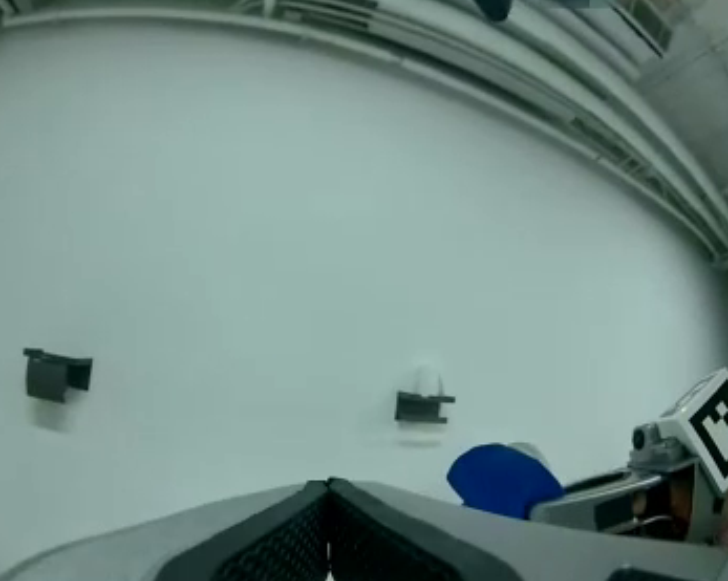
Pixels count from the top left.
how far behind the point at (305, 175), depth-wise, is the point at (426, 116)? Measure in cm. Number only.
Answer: 25.3
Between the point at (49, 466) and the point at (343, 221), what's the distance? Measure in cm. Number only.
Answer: 121.2
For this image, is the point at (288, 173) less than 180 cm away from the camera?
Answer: yes
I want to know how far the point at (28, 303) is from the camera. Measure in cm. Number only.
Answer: 63.4
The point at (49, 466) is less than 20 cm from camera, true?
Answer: no
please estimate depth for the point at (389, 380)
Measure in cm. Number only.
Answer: 99.4
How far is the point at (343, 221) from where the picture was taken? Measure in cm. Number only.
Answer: 105.4
